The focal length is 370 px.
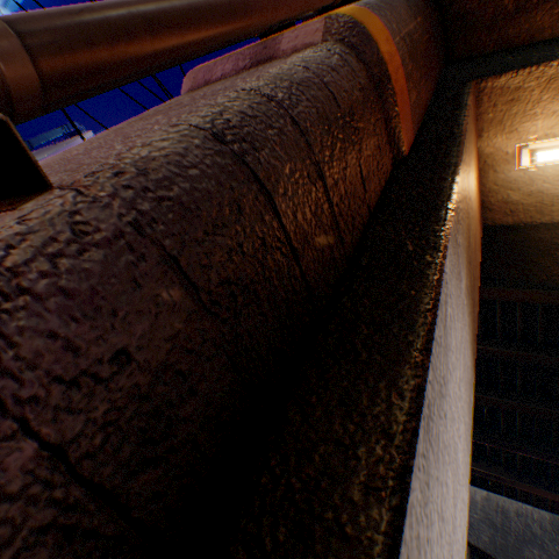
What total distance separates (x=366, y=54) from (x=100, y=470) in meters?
2.25

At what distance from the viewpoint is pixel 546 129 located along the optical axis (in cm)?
337

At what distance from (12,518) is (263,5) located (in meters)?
1.99

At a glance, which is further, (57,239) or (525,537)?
(525,537)

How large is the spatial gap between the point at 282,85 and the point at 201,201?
771 millimetres

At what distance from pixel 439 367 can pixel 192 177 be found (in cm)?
100

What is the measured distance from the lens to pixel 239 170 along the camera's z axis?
103cm

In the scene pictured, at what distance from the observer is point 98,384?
2.05 feet

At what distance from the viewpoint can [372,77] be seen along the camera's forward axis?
206 centimetres

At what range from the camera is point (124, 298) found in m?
0.69

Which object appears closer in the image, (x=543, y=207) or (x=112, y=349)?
(x=112, y=349)

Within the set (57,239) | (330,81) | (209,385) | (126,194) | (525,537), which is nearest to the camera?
(57,239)

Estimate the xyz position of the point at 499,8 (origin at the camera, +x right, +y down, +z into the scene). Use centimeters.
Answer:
(215, -268, 369)

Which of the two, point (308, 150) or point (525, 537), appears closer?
point (308, 150)

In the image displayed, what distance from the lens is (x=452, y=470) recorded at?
1559 mm

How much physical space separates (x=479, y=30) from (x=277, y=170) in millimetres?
4083

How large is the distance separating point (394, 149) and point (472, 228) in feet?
3.34

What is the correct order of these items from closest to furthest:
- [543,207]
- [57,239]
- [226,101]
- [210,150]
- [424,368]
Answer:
[57,239] < [210,150] < [424,368] < [226,101] < [543,207]

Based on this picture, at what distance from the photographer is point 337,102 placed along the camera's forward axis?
1.64 metres

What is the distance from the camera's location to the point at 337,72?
1.74m

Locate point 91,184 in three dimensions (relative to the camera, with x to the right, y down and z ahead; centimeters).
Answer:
(-41, -21, 78)

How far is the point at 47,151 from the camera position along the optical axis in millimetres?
17419

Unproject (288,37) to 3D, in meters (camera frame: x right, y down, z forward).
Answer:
(0.05, -1.45, 2.17)
